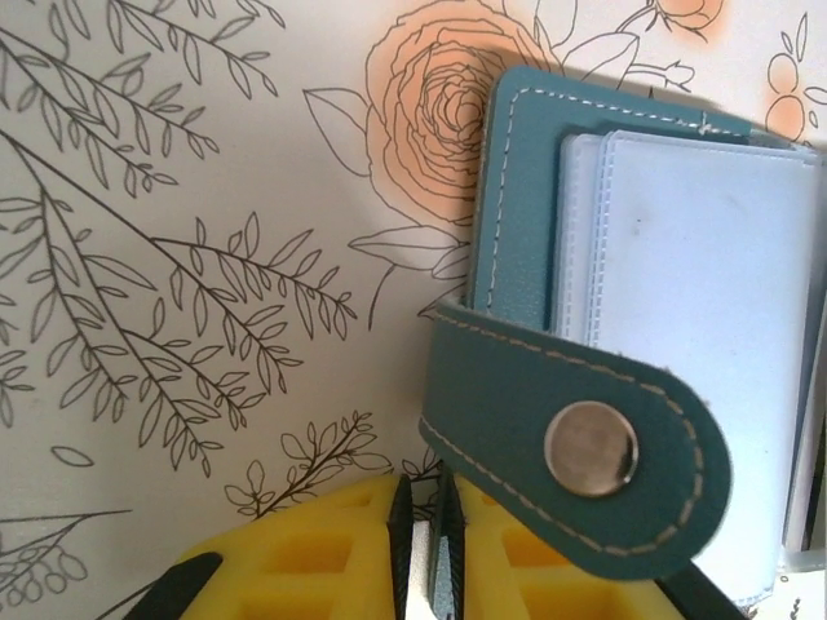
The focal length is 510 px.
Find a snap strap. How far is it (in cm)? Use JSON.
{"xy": [591, 448], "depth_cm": 4.9}
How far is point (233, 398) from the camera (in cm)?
8.1
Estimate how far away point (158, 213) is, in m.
0.07
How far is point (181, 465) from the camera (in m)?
0.08
